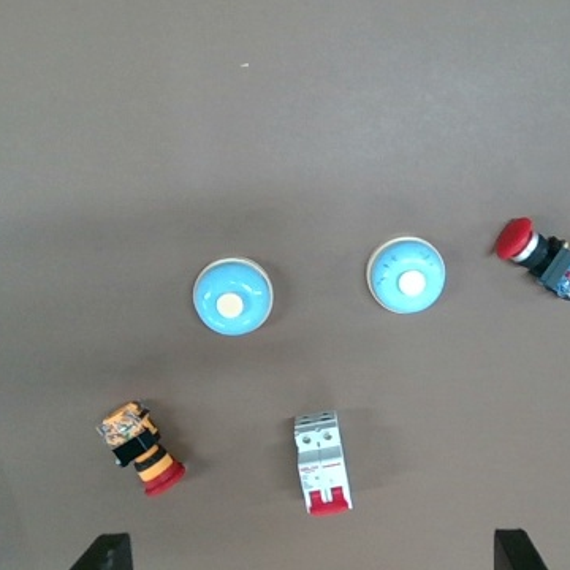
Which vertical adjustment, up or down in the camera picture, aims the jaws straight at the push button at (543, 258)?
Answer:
up
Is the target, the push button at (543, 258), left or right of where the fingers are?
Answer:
right
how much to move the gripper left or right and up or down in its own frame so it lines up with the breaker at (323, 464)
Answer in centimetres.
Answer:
left: 1.0 centimetres and down: 9.2 centimetres
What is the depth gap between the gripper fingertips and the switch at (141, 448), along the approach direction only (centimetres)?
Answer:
33.5 centimetres
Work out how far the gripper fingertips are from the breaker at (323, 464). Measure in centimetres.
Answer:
32.5 centimetres
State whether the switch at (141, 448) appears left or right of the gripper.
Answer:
left
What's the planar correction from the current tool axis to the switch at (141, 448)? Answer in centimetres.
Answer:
left: 16.1 centimetres and down: 8.6 centimetres
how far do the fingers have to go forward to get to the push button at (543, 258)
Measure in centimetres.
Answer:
33.6 centimetres
